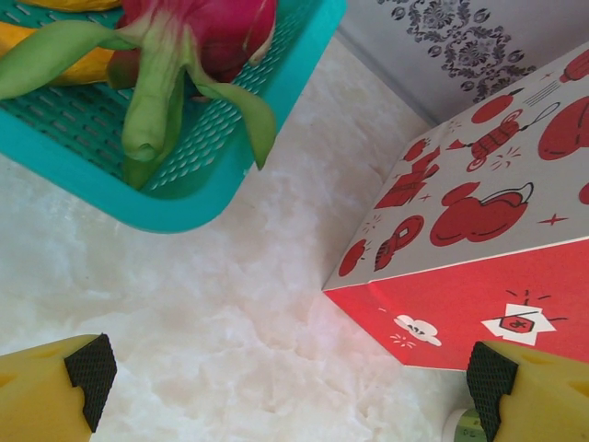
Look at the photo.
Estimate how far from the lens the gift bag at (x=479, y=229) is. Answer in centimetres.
19.9 cm from the camera.
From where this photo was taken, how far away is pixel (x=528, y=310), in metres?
Close to 0.195 m.
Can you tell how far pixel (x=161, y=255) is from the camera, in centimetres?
Looks like 24.2 cm.
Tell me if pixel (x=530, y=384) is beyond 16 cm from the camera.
nope
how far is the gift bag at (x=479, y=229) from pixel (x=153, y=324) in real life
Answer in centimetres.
I'd say 20.3 cm.
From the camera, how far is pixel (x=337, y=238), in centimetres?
Depth: 32.3 cm.
